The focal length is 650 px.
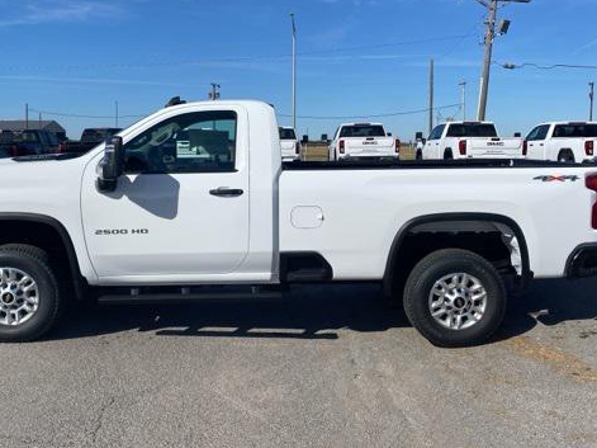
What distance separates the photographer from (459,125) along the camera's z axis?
75.0 feet

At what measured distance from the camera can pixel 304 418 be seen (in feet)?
13.6

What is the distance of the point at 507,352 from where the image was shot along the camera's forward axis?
17.9 ft

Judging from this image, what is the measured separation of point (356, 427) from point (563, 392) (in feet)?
5.17

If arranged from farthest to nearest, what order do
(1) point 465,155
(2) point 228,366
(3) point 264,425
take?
(1) point 465,155
(2) point 228,366
(3) point 264,425

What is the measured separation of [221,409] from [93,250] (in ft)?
6.04

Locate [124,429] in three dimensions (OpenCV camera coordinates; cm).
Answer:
(-106, 125, 394)

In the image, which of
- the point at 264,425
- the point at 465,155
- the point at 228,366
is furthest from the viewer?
the point at 465,155

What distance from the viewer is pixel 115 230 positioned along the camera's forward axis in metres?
5.23

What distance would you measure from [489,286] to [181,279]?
253 centimetres

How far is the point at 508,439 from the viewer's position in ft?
12.9

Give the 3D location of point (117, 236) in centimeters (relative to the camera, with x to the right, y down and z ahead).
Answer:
(-148, 10, 525)

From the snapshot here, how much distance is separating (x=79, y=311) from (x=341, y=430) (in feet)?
11.5

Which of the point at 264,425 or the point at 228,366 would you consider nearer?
the point at 264,425

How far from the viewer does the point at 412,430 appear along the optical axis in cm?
402

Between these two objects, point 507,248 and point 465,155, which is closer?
point 507,248

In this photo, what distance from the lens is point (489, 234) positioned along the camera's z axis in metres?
5.82

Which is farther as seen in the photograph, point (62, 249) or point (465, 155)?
point (465, 155)

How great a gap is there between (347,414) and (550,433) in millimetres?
1209

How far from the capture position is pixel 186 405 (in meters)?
4.29

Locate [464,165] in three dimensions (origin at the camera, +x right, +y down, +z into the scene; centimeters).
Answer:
(149, -53, 595)

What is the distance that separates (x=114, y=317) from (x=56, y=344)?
2.88 ft

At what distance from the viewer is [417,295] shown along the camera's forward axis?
5395 mm
